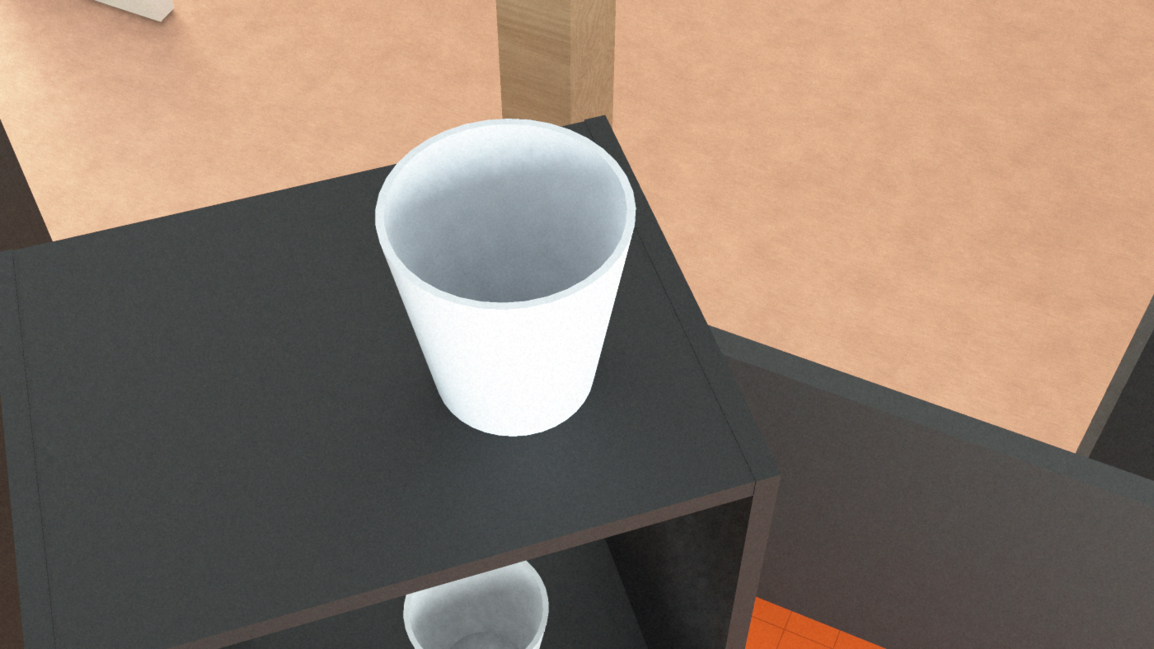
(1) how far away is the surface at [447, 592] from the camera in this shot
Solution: 802 mm.
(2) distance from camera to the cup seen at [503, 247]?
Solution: 568 mm.
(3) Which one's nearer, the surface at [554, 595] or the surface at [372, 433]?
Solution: The surface at [372, 433].
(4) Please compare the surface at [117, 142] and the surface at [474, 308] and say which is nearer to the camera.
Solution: The surface at [474, 308].
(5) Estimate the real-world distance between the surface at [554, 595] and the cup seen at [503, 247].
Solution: 348 mm.
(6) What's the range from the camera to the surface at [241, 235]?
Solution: 621 mm.
